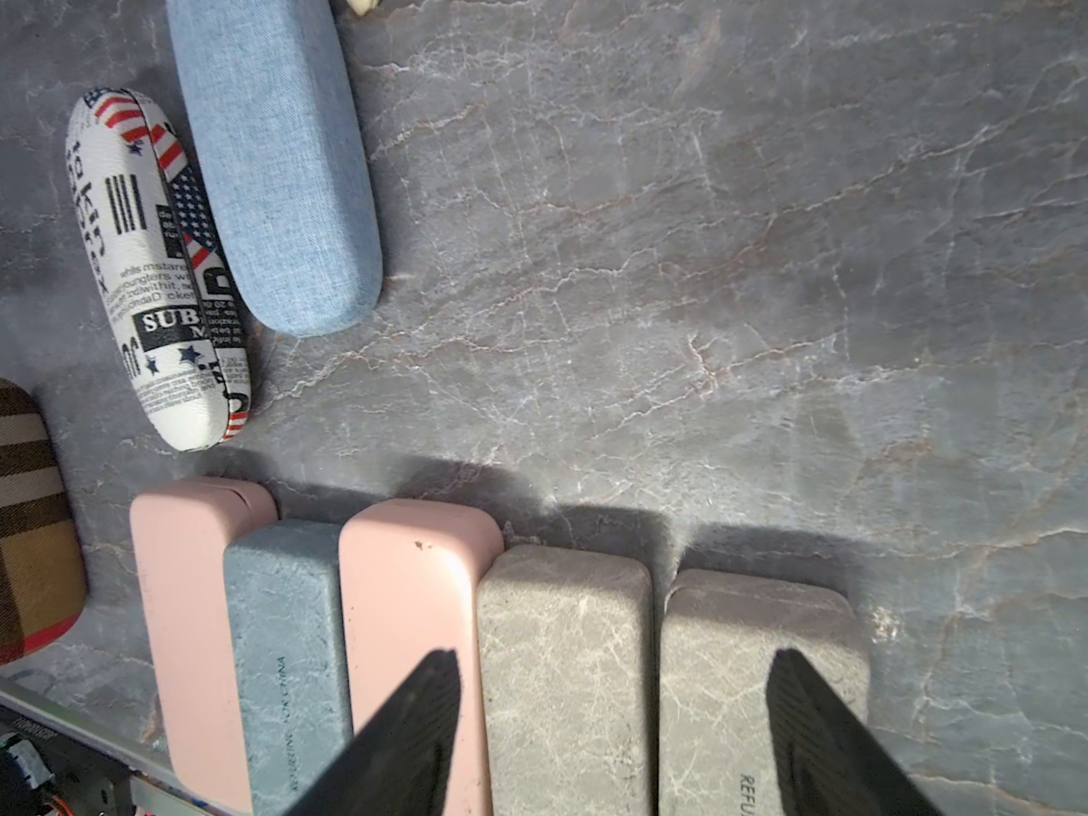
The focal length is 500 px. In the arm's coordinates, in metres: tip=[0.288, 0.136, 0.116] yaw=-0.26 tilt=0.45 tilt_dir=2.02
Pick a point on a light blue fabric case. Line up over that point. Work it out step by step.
Light blue fabric case: pixel (252, 25)
Where the gripper would land: (689, 502)
Gap right in the picture ≈ -0.158 m
Gap up in the picture ≈ 0.164 m
Picture right, in the arm's axes = (cos(yaw), sin(yaw)) = (cos(-0.26), sin(-0.26)) = (0.966, -0.257)
Picture up, in the arm's axes = (-sin(yaw), cos(yaw)) = (0.257, 0.966)
Move = gap right × picture right + gap up × picture up = -0.158 × (0.966, -0.257) + 0.164 × (0.257, 0.966) = (-0.110, 0.199) m
Goal = tip + move = (0.288, 0.136) + (-0.110, 0.199) = (0.178, 0.335) m
Length of the move = √((-0.110)² + 0.199²) = 0.227 m
Lined up before moving (within 0.02 m)? 0.227 ≥ 0.02, so no
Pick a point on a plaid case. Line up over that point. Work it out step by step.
Plaid case: pixel (9, 501)
Where the gripper would land: (689, 502)
Gap right in the picture ≈ -0.386 m
Gap up in the picture ≈ -0.033 m
Picture right, in the arm's axes = (cos(yaw), sin(yaw)) = (cos(-0.26), sin(-0.26)) = (0.966, -0.257)
Picture up, in the arm's axes = (-sin(yaw), cos(yaw)) = (0.257, 0.966)
Move = gap right × picture right + gap up × picture up = -0.386 × (0.966, -0.257) + (-0.033) × (0.257, 0.966) = (-0.381, 0.067) m
Goal = tip + move = (0.288, 0.136) + (-0.381, 0.067) = (-0.093, 0.203) m
Length of the move = √((-0.381)² + 0.067²) = 0.387 m
Lined up before moving (within 0.02 m)? 0.387 ≥ 0.02, so no
